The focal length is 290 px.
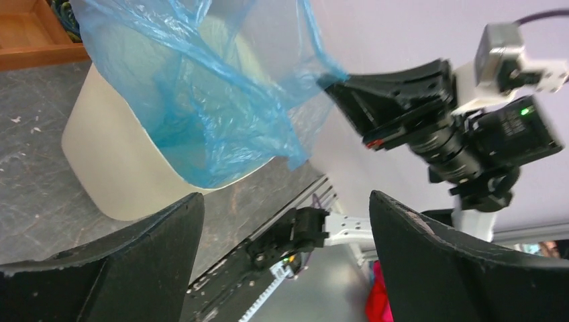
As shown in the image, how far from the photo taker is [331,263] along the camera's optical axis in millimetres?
811

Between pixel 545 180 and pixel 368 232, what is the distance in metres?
0.430

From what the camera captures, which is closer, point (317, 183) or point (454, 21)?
point (454, 21)

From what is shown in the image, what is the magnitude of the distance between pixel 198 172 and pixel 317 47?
16.3cm

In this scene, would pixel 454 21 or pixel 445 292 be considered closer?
pixel 445 292

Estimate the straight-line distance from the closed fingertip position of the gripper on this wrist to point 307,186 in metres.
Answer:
0.699

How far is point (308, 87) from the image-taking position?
301 millimetres

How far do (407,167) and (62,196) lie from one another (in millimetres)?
745

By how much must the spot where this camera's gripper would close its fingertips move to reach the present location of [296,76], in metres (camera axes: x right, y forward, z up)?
(0.010, 0.142, 0.105)

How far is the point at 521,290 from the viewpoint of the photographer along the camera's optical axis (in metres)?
0.051

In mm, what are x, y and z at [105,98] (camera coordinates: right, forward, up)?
(-179, 281, 62)

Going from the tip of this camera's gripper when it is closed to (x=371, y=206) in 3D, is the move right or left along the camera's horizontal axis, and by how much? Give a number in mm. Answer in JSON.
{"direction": "right", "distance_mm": 43}

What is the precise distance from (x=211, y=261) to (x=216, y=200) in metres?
0.122

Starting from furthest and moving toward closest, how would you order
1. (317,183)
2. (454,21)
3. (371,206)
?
(317,183) → (454,21) → (371,206)

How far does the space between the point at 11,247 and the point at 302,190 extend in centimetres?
60.1

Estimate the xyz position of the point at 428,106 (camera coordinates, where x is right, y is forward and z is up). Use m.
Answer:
(0.130, 0.269, 0.051)

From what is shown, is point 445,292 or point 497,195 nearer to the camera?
point 445,292

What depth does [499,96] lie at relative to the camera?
0.247 meters

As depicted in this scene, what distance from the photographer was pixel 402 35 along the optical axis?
0.683 metres

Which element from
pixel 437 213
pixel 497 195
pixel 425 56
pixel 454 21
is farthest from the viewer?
pixel 425 56

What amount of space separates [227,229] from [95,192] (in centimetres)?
26.3

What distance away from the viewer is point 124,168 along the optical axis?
32.7 cm

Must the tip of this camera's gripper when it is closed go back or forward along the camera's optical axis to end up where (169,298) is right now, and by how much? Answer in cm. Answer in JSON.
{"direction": "back", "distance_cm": 4.6}

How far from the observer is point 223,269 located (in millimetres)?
566

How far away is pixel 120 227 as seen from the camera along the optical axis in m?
0.460

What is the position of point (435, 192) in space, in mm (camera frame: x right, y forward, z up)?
(388, 763, -80)

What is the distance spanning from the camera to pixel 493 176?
33.1cm
